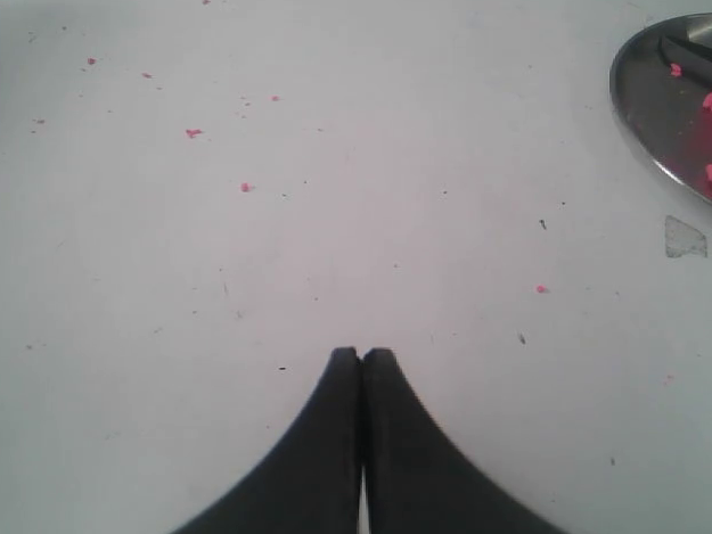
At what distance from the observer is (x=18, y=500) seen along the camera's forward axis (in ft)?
0.69

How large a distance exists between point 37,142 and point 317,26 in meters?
0.22

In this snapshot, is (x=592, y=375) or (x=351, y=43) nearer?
(x=592, y=375)

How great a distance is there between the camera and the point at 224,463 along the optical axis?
0.22 meters

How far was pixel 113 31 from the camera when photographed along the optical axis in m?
0.43

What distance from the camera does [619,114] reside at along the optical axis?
0.35 meters

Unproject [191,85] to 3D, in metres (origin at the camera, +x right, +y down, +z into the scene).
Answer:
(-0.112, -0.124, 0.380)

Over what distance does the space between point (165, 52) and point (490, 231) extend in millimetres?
275

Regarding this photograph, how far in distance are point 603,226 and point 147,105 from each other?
28.8 centimetres

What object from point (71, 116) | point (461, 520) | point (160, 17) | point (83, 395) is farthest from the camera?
point (160, 17)

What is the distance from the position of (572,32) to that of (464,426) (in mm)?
345

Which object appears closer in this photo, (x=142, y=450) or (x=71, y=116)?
(x=142, y=450)

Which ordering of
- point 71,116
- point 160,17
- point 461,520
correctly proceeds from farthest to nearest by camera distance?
point 160,17 → point 71,116 → point 461,520

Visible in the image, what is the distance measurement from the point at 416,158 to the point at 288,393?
0.545 ft

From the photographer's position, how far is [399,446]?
0.08 metres

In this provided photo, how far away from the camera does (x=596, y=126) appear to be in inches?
14.01

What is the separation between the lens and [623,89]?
1.225 feet

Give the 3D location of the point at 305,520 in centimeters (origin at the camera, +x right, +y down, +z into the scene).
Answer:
(-0.5, 2.7, 6.3)

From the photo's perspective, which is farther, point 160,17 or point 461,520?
point 160,17

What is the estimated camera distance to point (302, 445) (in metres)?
0.08

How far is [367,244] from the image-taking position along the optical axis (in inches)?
11.40

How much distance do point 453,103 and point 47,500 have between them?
0.31 meters

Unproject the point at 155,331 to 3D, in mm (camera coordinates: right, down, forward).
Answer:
(-90, 29, 255)
